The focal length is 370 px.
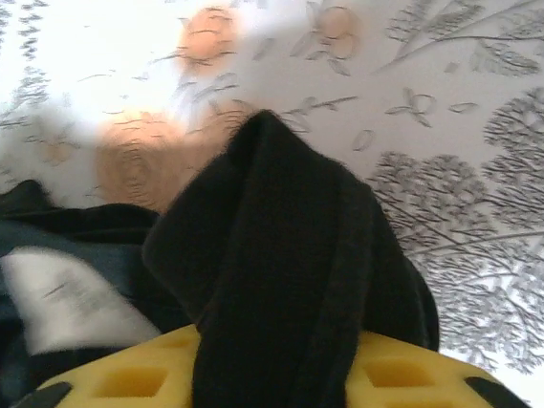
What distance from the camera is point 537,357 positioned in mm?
113

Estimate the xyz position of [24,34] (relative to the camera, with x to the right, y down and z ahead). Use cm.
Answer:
(-10.5, -7.1, 15.2)

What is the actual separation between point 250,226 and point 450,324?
3.15 inches

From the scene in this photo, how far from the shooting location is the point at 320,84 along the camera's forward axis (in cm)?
12.0

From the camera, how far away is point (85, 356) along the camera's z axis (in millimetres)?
114

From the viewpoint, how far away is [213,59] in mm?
129

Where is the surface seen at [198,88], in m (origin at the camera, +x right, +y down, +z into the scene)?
(-0.026, -0.041, 0.132)

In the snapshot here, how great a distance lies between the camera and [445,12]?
0.107 meters

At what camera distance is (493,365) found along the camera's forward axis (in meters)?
0.117

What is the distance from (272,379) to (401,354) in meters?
0.026

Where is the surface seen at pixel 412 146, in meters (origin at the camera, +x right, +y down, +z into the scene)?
(0.043, -0.018, 0.114)

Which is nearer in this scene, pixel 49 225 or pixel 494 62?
pixel 494 62

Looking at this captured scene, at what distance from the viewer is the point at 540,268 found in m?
0.109

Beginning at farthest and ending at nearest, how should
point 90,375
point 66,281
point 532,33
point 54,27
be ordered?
point 54,27 → point 66,281 → point 532,33 → point 90,375

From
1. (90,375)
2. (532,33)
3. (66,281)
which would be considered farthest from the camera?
(66,281)

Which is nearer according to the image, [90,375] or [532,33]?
[90,375]

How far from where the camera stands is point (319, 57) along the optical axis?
119mm

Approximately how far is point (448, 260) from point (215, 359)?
8.2cm

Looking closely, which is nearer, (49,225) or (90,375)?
(90,375)

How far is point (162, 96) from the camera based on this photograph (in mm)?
137

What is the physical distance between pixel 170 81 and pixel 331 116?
0.199 feet

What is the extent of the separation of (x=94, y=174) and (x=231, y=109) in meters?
0.066
